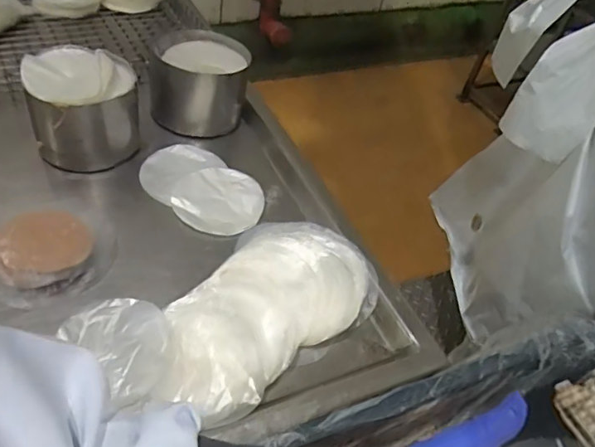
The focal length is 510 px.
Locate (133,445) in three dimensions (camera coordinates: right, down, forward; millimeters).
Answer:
(-97, 131, 293)

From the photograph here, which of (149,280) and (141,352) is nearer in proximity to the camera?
(141,352)

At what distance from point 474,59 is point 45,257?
8.266 ft

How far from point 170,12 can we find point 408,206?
1.208 meters

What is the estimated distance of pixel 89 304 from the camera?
54.4 cm

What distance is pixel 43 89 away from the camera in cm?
60.0

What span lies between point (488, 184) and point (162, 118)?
640mm

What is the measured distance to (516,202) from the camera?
0.909 metres

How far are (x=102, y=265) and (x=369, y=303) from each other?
30.7 centimetres

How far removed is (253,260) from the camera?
0.571 m

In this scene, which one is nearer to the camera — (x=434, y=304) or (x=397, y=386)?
(x=397, y=386)

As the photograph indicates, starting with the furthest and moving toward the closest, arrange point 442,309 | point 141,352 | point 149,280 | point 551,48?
point 442,309
point 551,48
point 149,280
point 141,352

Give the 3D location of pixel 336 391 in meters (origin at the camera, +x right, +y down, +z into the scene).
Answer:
(0.037, 0.166, 0.511)

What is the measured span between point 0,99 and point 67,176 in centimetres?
20.9

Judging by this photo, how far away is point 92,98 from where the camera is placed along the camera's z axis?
612mm

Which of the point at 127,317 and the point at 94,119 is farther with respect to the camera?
the point at 94,119

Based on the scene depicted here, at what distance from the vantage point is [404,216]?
195.4cm

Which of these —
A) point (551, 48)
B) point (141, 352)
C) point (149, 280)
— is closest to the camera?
point (141, 352)

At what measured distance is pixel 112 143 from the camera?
2.219 feet

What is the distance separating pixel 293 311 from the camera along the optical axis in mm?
540

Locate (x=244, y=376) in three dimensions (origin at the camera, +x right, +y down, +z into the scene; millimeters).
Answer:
(-52, 149, 495)

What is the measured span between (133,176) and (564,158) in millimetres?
615

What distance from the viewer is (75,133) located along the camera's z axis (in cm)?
63.9
